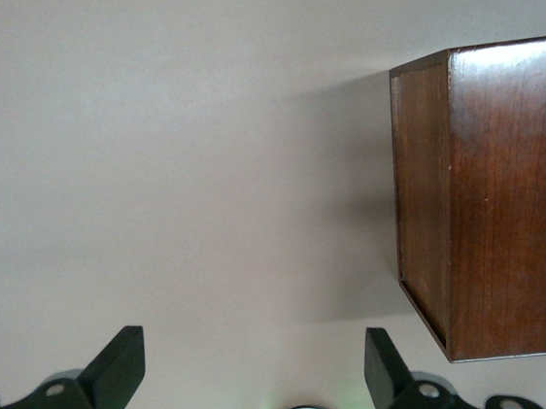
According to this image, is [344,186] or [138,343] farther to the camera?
[344,186]

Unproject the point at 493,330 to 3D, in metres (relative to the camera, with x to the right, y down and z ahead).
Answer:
(0.249, 0.143, 0.420)

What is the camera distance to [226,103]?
578 millimetres

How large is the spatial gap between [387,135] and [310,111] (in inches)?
4.91

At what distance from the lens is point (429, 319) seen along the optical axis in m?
0.501

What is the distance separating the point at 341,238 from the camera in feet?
2.044

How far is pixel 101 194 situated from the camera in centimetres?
62.1

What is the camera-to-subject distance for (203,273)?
2.128 feet

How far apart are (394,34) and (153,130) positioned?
0.391 meters

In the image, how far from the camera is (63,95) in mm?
585

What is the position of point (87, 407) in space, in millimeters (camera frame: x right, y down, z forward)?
(-48, 53, 97)

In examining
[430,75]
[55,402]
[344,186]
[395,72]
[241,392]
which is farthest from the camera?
[241,392]

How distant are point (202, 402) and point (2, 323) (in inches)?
15.48

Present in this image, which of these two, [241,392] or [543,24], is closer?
[543,24]

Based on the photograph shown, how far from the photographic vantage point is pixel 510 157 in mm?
373

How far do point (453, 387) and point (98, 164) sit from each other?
2.417 feet

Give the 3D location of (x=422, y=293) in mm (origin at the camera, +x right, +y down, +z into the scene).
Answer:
(211, 127, 528)

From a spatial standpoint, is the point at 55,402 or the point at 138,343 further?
the point at 138,343

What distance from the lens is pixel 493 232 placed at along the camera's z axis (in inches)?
15.43

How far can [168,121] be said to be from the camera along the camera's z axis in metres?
0.588

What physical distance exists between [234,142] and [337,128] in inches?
6.35

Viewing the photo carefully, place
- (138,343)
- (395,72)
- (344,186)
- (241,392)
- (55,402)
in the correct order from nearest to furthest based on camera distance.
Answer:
(55,402)
(138,343)
(395,72)
(344,186)
(241,392)

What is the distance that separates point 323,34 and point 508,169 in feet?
1.052
